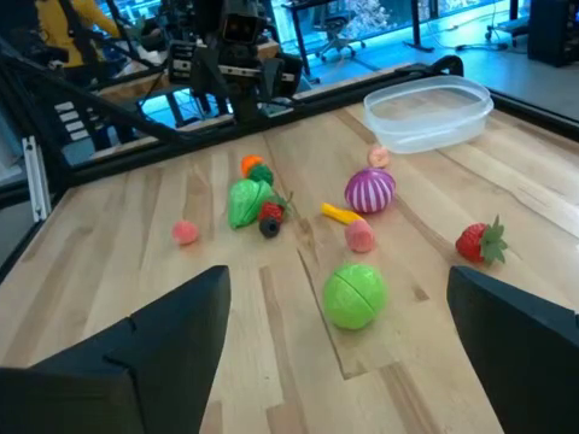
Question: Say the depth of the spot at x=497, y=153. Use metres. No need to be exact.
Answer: 0.48

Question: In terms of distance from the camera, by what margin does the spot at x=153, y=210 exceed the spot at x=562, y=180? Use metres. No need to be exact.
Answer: 0.18

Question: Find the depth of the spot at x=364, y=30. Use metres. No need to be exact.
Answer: 4.46

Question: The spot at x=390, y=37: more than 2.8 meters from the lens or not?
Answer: yes

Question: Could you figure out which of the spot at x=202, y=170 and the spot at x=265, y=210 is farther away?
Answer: spot at x=202, y=170

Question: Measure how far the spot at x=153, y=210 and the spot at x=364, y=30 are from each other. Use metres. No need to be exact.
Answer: 4.56

